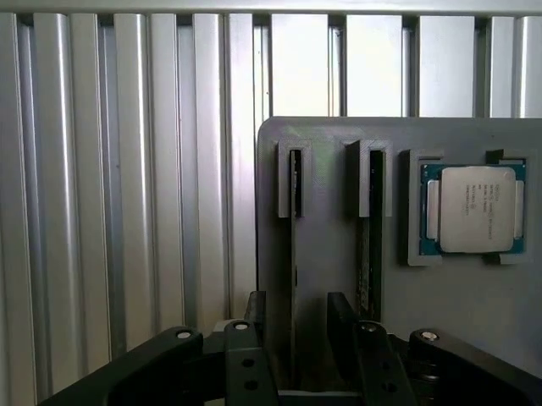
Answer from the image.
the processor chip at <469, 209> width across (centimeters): 5.1
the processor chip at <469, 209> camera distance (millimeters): 160
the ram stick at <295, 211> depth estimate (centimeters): 15.3
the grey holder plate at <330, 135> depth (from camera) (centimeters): 17.0
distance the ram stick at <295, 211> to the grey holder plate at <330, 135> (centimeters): 4.7
